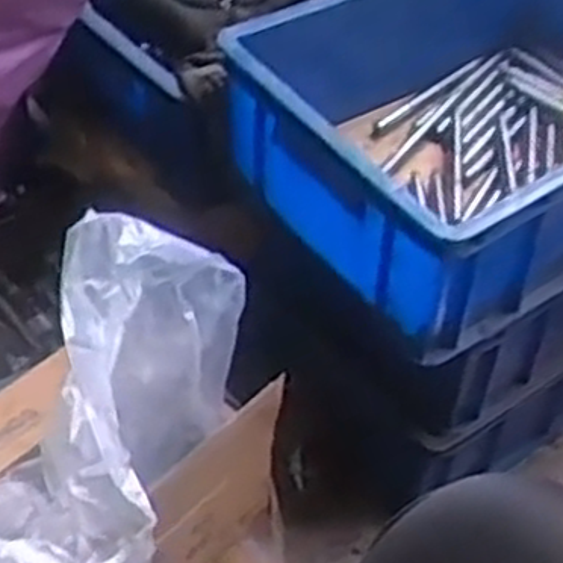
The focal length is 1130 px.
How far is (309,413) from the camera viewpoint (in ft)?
3.560

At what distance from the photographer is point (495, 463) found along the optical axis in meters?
1.161

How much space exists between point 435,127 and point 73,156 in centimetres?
36.0

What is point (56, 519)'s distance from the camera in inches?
29.23

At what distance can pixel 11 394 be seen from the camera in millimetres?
894

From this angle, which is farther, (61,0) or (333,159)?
(61,0)

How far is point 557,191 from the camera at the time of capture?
34.56 inches

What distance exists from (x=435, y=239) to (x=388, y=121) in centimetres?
33.2

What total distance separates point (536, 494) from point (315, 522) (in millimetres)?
617

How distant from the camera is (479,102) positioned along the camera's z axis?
3.711 ft

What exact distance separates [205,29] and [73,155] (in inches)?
7.70

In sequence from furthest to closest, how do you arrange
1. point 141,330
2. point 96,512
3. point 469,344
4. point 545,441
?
point 545,441, point 469,344, point 141,330, point 96,512

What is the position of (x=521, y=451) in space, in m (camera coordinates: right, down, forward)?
(0.255, 0.181, 1.194)

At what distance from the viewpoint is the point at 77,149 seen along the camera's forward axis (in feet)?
3.731

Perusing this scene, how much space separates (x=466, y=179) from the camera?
103.9cm

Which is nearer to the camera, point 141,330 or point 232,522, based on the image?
point 141,330

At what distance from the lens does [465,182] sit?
1035 millimetres

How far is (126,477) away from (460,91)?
60.5 cm

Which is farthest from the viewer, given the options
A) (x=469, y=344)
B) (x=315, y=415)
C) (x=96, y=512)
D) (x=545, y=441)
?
(x=545, y=441)

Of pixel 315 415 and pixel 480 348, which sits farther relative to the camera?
pixel 315 415

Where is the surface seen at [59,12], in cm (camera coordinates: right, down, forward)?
(-18.8, -22.7, 97.4)

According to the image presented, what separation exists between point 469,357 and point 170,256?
301 mm

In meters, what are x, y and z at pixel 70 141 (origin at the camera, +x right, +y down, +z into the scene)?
(-0.211, -0.139, 1.140)
